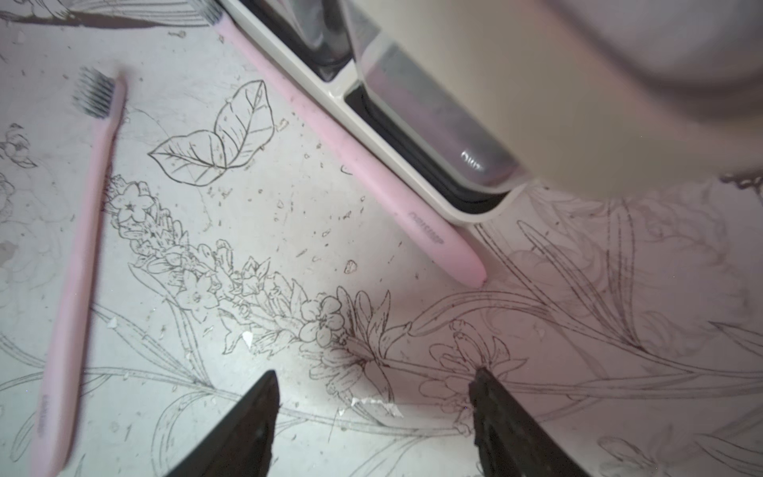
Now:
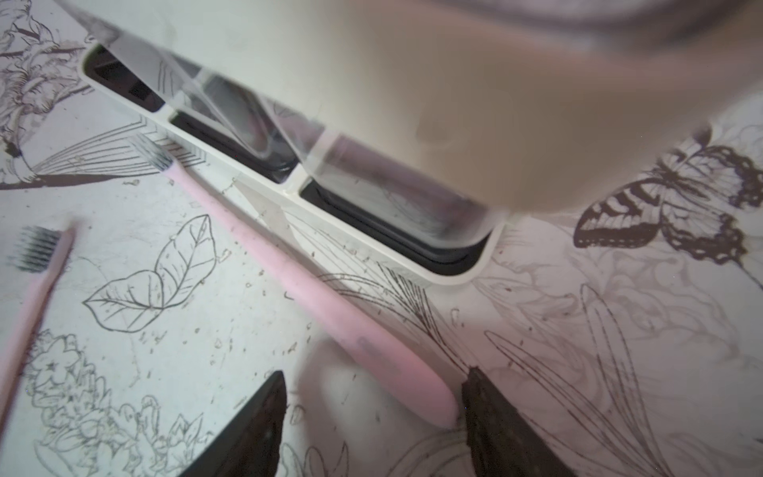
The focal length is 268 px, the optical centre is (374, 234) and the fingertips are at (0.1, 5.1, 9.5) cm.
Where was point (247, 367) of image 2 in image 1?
[307, 227]
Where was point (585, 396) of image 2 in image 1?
[588, 279]
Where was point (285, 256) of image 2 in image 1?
[345, 133]
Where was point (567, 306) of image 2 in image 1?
[594, 208]
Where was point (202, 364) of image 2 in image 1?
[267, 220]
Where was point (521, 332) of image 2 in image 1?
[549, 225]
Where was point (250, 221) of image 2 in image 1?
[307, 94]
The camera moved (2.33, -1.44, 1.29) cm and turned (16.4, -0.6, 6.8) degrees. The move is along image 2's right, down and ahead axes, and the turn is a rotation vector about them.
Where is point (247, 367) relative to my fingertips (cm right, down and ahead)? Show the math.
Match in image 1: (307, 227)
Lens distortion: small
Without the rotation = (307, 227) rotated by (-16.4, 0.6, -6.8) degrees = (312, 313)
Parallax in x = 312 - 247 = 65 px
Pixels from centre = 312 - 374 = -62 px
Depth = (focal length * move right - pixels from centre * move ahead) / parallax = (268 * 2.33 - (-62) * 1.29) / 65 = (624.44 - (-79.98)) / 65 = 704.42 / 65 = 10.8 cm
Right of the camera ≈ -5.1 cm
Down from the camera ≈ 5.0 cm
Offset = (right, down, depth) - fingertips = (-5.1, 5.0, 10.8) - (0.1, 5.1, 9.5) = (-5.2, -0.1, 1.3) cm
Would the fingertips close on that exact spot? no
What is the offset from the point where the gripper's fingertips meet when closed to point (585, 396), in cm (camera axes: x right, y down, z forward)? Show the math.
Match in image 1: (588, 279)
Lens distortion: small, but non-square pixels can throw off triangulation
Estimated depth ≈ 9.4 cm
Right of the camera ≈ 7.4 cm
Down from the camera ≈ 5.3 cm
Offset = (right, down, depth) - fingertips = (7.4, 5.3, 9.4) - (0.1, 5.1, 9.5) = (7.3, 0.2, -0.1) cm
Would the fingertips close on that exact spot? no
